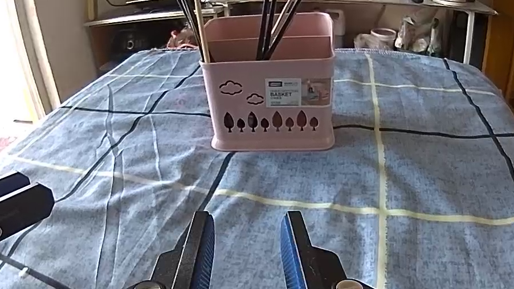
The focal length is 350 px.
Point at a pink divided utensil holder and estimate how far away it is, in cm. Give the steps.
Position in the image: (264, 105)
Edge pixels: (204, 84), (332, 81)
Span in the image = sqrt((332 - 204)^2 + (84 - 81)^2) = 128 px
Real span: about 13.9 cm
Distance from the camera = focal length * real span / span in the image = 350 * 13.9 / 128 = 38.0 cm
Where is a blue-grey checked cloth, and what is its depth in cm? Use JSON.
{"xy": [435, 200], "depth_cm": 29.6}
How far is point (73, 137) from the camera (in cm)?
48.1
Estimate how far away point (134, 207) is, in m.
0.34
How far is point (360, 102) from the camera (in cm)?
48.4
